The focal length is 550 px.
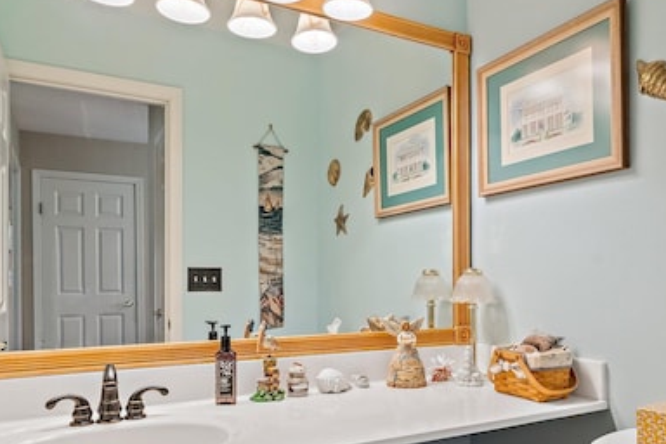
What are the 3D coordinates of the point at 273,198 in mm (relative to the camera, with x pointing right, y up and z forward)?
(-186, 70, 1773)

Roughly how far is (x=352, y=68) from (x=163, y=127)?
66 centimetres

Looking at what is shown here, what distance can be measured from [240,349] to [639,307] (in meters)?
1.10

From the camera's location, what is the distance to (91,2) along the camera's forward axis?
61.1 inches

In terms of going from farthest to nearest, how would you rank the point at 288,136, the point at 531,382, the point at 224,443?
the point at 288,136 → the point at 531,382 → the point at 224,443

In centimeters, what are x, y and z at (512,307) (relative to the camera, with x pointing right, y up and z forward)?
(59, -28, 175)

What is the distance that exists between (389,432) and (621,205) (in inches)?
33.4

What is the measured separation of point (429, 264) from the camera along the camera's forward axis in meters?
1.95

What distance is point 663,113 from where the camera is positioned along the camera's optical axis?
131 centimetres

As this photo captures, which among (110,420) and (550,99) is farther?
(550,99)

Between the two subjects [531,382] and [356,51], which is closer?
[531,382]

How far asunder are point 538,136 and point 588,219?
32cm

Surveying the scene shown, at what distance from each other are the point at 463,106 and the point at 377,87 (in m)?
0.33

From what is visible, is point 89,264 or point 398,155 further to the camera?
point 398,155

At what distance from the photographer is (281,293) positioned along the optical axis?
5.69 feet

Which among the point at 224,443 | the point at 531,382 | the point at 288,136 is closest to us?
the point at 224,443

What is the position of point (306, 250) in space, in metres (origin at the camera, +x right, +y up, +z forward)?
(-0.08, -0.10, 1.81)

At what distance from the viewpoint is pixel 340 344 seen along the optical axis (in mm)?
1763

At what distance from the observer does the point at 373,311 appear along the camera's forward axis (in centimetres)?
186

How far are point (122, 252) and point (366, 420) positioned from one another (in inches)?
31.3

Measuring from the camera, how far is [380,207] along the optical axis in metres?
1.92

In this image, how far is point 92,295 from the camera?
1471mm

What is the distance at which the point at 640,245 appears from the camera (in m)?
1.35
